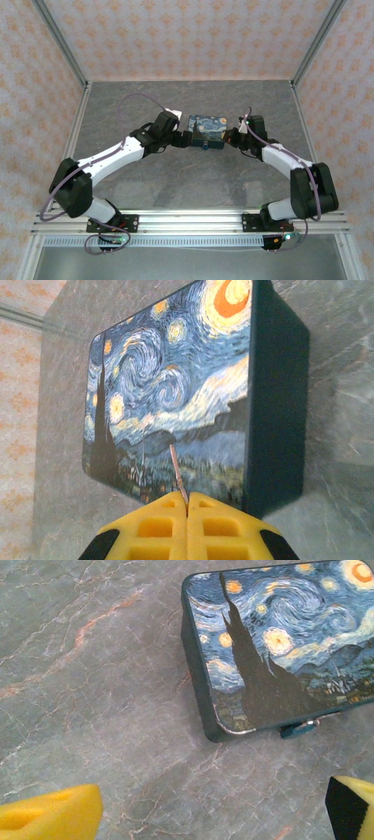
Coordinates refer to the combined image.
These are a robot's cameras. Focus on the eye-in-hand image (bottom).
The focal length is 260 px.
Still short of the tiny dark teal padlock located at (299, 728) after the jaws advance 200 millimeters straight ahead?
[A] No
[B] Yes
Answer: [A] No
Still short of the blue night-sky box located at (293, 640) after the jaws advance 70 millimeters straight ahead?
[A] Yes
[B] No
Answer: [A] Yes
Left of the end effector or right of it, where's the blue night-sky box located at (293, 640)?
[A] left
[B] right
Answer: [B] right
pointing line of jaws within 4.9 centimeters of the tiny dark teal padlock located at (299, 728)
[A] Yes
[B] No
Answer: [B] No
